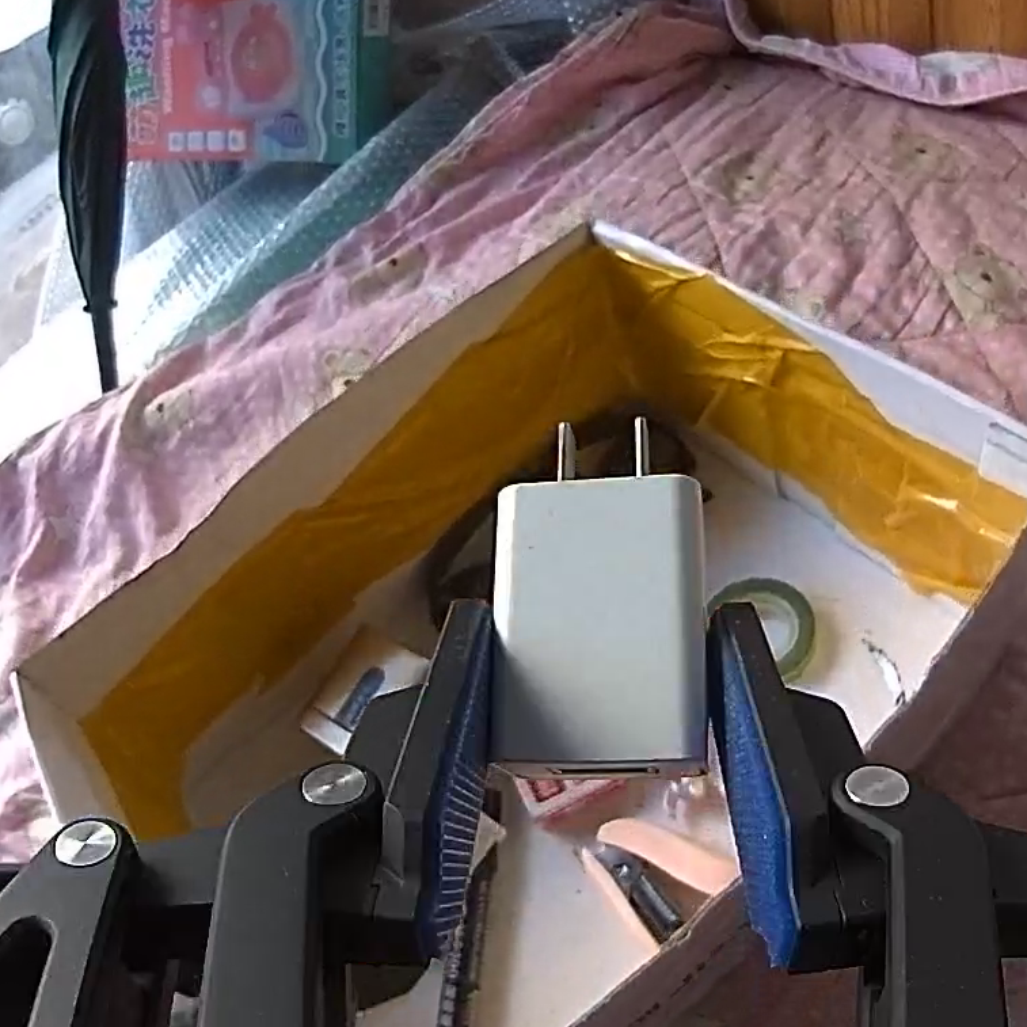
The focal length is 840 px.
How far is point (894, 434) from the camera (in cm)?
28.3
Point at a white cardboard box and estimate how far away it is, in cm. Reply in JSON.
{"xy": [917, 512], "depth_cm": 29.8}
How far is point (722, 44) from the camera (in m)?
0.645
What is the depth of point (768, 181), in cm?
52.3
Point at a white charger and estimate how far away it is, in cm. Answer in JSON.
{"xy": [593, 560], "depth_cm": 11.6}
